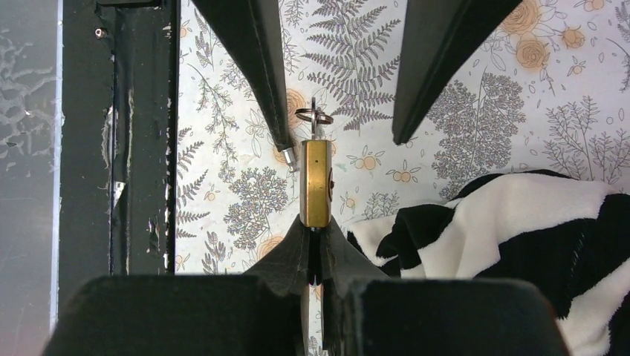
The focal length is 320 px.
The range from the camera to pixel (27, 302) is 33.7 centimetres.
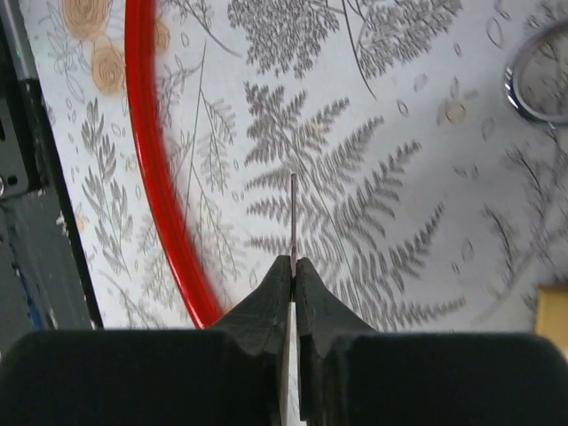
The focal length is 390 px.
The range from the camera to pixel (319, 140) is 18.2 centimetres.
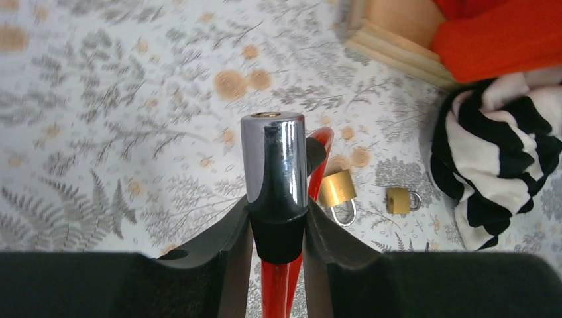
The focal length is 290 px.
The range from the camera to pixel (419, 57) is 41.7 centimetres.
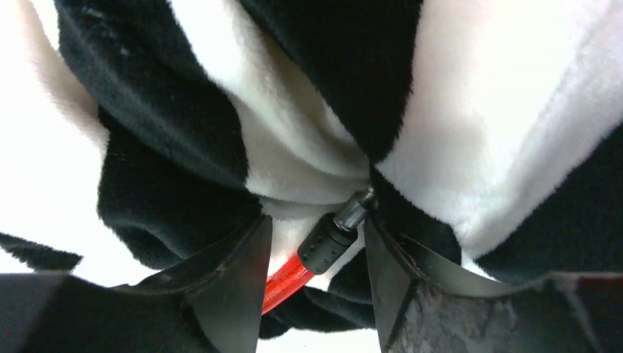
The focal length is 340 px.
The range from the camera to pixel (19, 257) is 16.9 centimetres.
